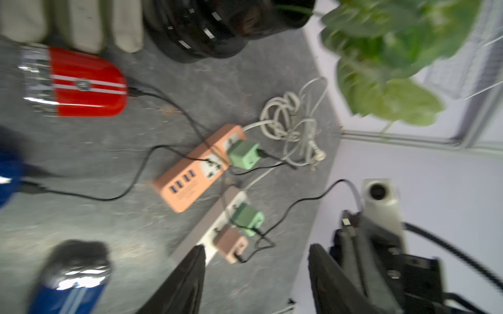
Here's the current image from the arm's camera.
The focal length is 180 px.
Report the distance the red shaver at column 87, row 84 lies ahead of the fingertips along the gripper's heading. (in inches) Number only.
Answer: 4.4
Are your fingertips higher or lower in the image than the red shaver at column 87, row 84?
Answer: lower
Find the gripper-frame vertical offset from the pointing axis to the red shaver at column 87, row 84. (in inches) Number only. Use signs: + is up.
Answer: 2.7
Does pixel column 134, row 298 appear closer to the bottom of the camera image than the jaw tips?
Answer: yes
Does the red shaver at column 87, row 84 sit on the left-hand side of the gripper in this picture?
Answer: yes
